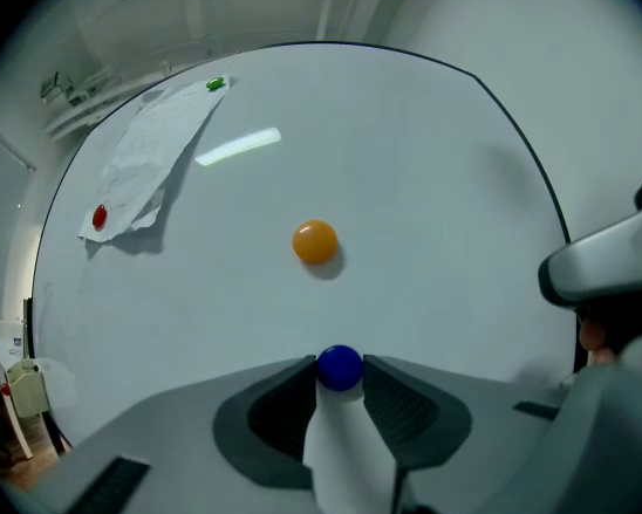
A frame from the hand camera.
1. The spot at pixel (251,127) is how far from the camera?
158 millimetres
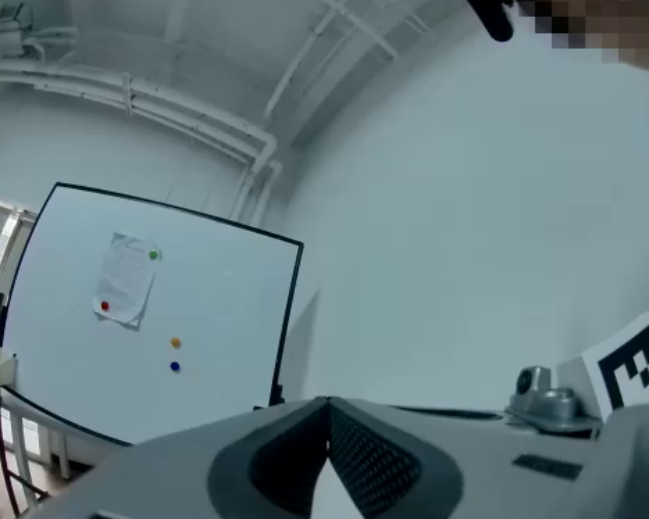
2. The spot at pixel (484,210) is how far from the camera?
484 millimetres
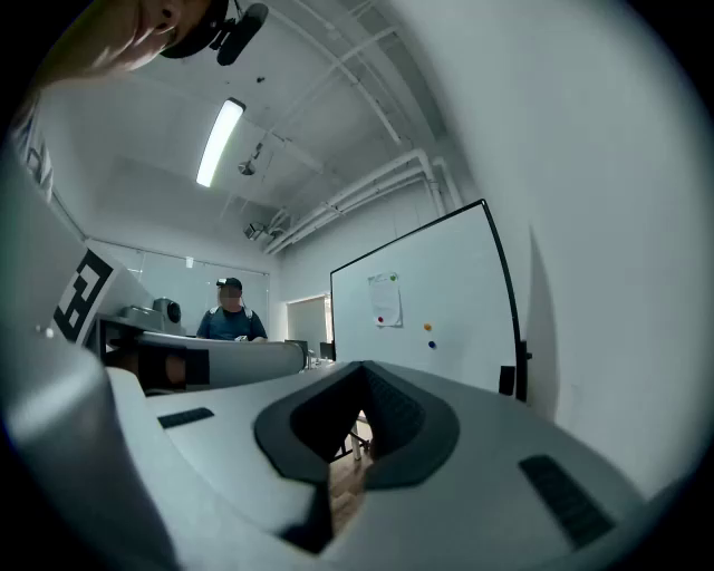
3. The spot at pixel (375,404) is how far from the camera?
85 millimetres
